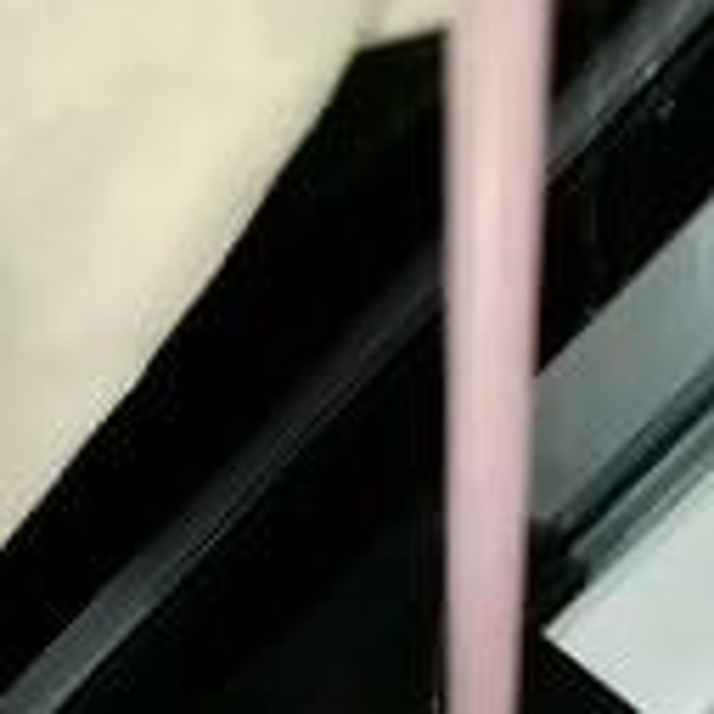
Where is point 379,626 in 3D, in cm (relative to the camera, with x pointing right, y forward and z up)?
(0.5, 30.4, -6.1)

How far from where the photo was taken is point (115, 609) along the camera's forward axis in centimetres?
32.0

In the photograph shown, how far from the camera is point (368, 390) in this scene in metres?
0.30

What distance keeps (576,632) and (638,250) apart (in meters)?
0.09

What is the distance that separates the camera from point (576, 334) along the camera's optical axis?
0.969 ft

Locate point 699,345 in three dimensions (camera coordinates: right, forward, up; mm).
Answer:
(74, 289, 3)

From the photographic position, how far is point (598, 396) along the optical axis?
11.63 inches

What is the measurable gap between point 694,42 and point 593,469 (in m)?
0.09

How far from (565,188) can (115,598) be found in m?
0.14

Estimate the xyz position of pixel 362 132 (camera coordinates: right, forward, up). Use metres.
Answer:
(0.001, 0.296, 0.049)

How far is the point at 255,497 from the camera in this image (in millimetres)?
310

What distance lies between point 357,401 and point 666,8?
0.350 ft

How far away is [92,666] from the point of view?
12.70 inches

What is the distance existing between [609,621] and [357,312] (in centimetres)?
8.8

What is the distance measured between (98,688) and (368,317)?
0.11 metres

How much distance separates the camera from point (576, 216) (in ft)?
0.96

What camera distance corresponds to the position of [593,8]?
11.27 inches

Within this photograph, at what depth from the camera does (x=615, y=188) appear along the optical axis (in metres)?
0.29
